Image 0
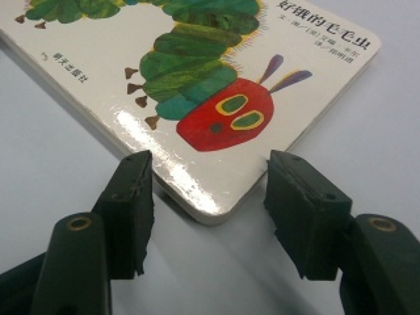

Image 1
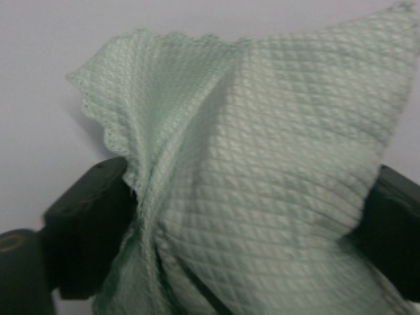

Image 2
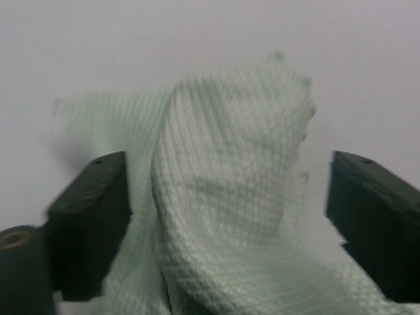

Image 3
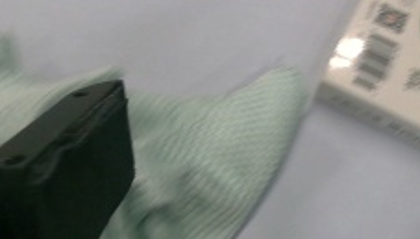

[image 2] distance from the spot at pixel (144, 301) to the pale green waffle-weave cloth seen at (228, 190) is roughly 4.4 cm
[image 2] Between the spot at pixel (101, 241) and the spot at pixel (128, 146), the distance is 7.1 cm.
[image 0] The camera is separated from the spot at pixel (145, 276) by 9.5 cm.
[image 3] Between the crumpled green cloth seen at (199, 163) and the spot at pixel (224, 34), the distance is 6.6 cm.
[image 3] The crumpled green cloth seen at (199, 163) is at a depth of 17.5 cm.
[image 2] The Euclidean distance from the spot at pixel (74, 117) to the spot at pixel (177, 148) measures 7.5 cm.
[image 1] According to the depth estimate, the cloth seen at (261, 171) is 7.0 cm from the camera.
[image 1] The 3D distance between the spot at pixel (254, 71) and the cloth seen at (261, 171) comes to 2.9 cm.
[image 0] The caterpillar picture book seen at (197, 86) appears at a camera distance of 12.0 cm.
